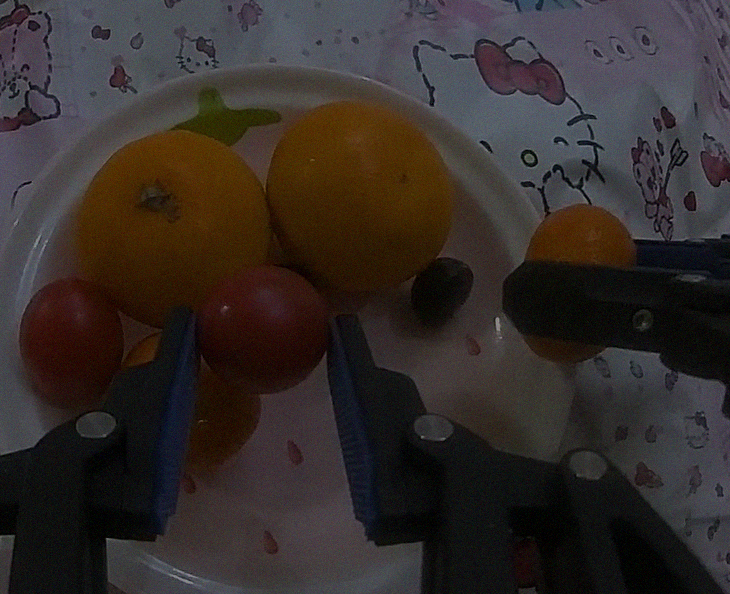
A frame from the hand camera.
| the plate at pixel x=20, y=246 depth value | 0.14 m |
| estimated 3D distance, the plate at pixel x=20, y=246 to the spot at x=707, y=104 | 0.35 m |
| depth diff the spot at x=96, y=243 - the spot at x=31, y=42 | -0.03 m |
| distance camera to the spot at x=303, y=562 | 0.15 m |
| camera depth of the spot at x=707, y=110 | 0.25 m |
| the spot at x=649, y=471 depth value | 0.20 m |
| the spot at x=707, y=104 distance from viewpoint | 0.25 m |
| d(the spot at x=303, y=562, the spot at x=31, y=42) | 0.22 m |
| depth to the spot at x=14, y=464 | 0.07 m |
